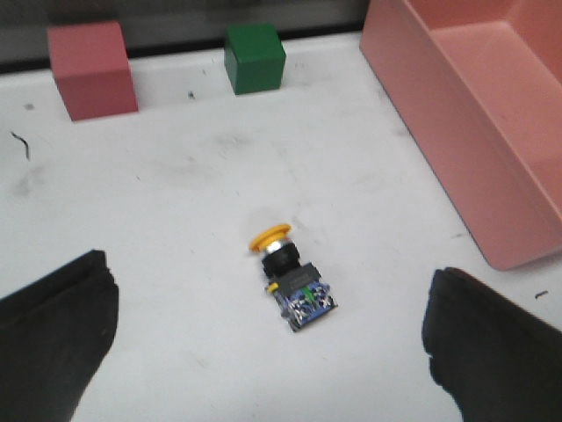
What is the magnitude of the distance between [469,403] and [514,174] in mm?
275

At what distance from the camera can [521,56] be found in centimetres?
52.4

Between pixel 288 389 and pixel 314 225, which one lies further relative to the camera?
pixel 314 225

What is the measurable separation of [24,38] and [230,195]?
0.762ft

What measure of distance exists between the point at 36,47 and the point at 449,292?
1.424 ft

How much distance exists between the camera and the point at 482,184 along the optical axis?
35.5 cm

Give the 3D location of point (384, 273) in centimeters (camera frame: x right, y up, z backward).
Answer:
(8.6, -6.9, -36.3)

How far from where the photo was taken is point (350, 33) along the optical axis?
1.669 feet

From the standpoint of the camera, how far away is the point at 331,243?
37.1 centimetres

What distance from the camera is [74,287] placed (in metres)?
0.080

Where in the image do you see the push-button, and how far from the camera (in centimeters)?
(288, 277), 31.9 centimeters

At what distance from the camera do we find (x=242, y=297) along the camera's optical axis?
1.105 ft

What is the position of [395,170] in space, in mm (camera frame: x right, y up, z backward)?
(110, 21, -417)

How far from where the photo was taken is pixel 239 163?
1.308 feet

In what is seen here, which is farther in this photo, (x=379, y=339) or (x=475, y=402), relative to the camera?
(x=379, y=339)

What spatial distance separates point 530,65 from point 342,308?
1.277 ft

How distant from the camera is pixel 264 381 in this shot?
1.013ft

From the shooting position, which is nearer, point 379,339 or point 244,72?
point 379,339
